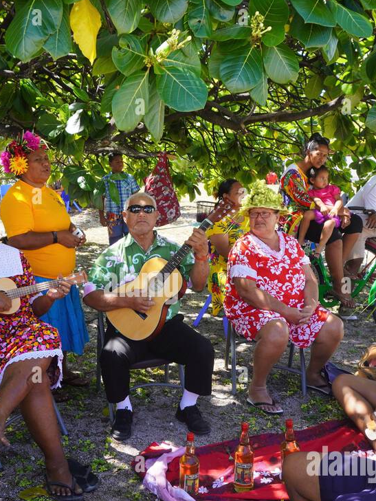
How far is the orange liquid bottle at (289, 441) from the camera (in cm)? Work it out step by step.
Edges: (288, 418), (288, 455)
Actual span ≈ 23.6 cm
Span in the image = 455 - 418 = 37 px
Focal length ≈ 570 px
Distance = focal length · actual span / span in the image = 570 · 23.6 / 37 = 363.6 cm
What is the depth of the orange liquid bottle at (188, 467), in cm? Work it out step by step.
Edges: (189, 432), (189, 494)
Actual span ≈ 37.1 cm
Span in the image = 494 - 432 = 62 px
Distance = focal length · actual span / span in the image = 570 · 37.1 / 62 = 341.1 cm
